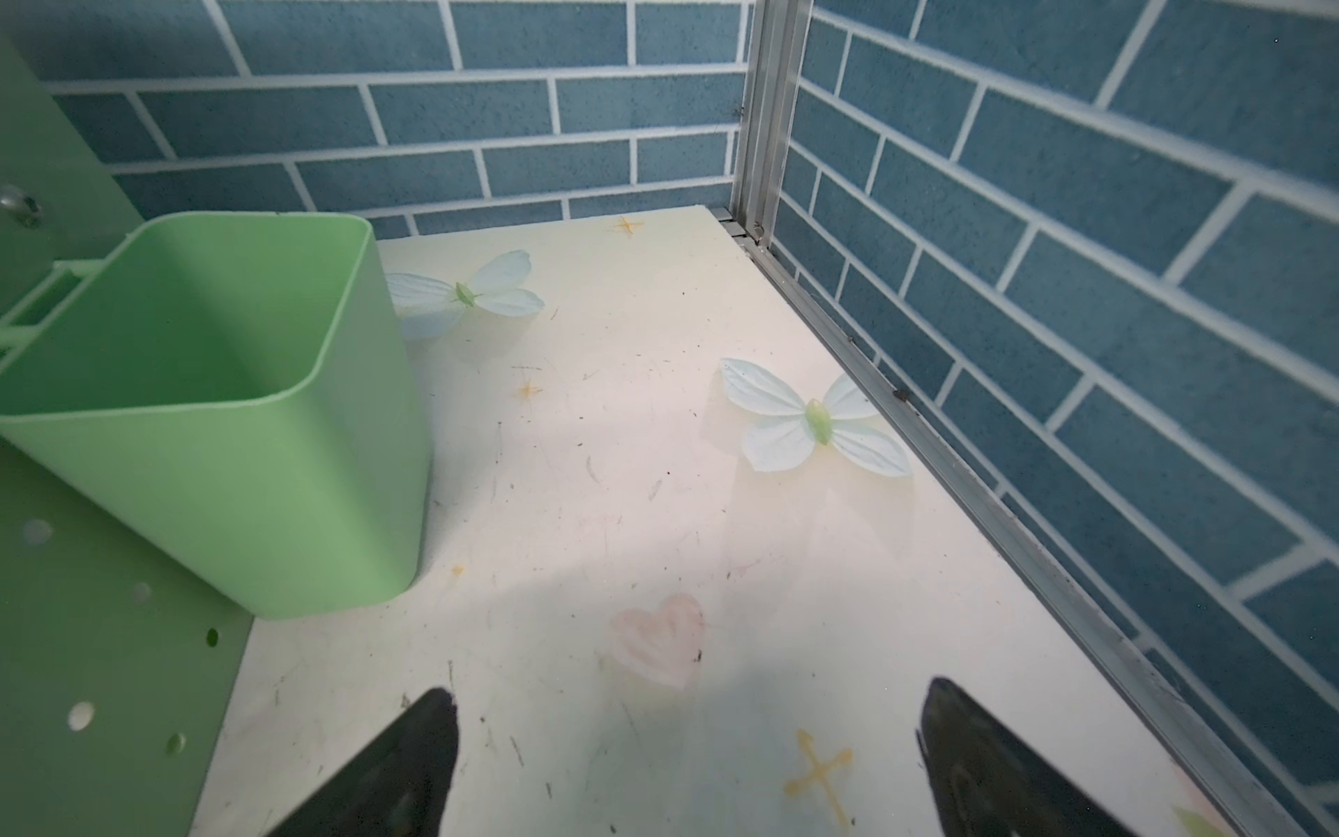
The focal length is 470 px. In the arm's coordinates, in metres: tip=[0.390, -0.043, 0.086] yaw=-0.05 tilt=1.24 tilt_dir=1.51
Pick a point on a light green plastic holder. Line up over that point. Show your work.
Light green plastic holder: pixel (218, 448)
Spot straight below the gripper: (666, 791)
Gap right in the image ~ -0.107 m
Gap up in the image ~ 0.046 m
Image right, in the arm's axes = (cos(yaw), sin(yaw)) = (cos(-0.05), sin(-0.05)) = (0.999, -0.050)
Image up, in the arm's axes = (-sin(yaw), cos(yaw)) = (0.050, 0.999)
Move = gap right * image right + gap up * image up = -0.107 * (0.999, -0.050) + 0.046 * (0.050, 0.999) = (-0.105, 0.051) m
Target = tip + move = (0.390, -0.043) + (-0.105, 0.051) = (0.285, 0.008) m
Distance to move = sqrt((-0.105)**2 + 0.051**2) = 0.117 m
Lined up before moving (within 0.02 m)? 0.117 >= 0.02, so no
